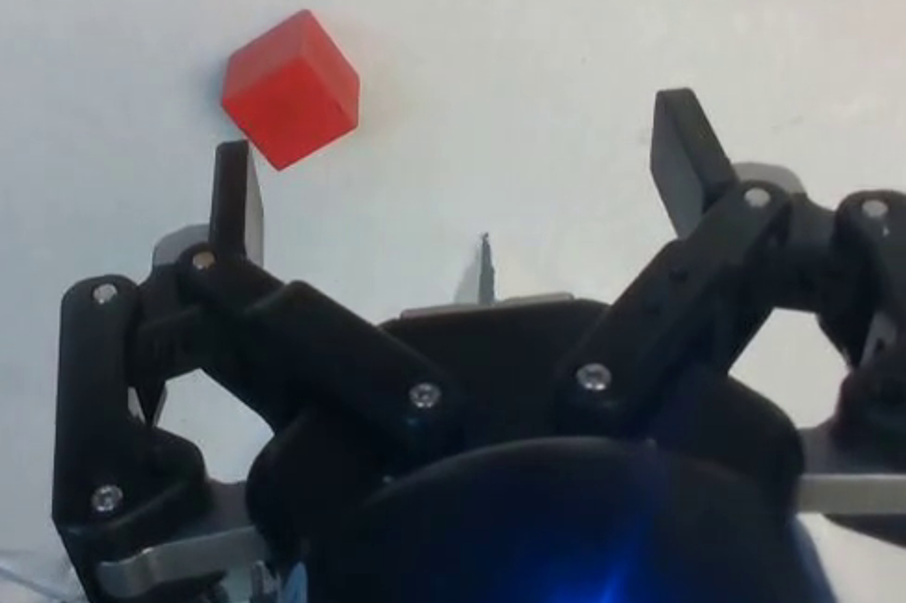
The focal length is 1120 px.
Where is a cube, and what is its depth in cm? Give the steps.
Pixel: (290, 88)
Edge pixels: (256, 37), (325, 145)
Apparent size = √((325 - 256)² + (145 - 37)²) = 128 px
Physical size ≈ 6.7 cm
Depth = focal length × physical size / apparent size = 1120 × 6.7 / 128 = 58.6 cm
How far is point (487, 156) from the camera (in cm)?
62.1
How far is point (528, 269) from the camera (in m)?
0.668
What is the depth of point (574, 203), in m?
0.637
